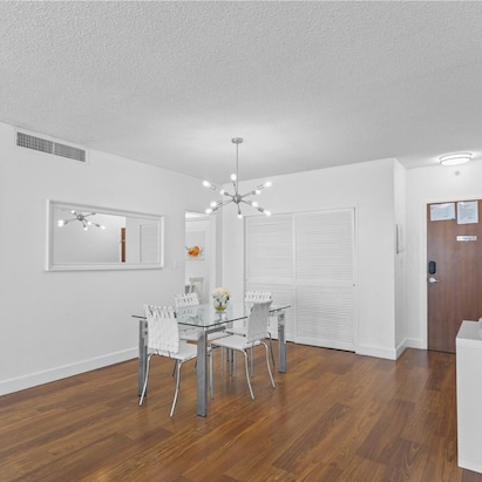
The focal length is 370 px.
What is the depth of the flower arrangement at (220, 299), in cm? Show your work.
Edge pixels: (221, 287), (221, 312)
True size ≈ 26.6 cm
Size in pixels = 312 − 287 = 25 px
Depth = focal length × true size / size in pixels = 370 × 26.6 / 25 = 393.7 cm
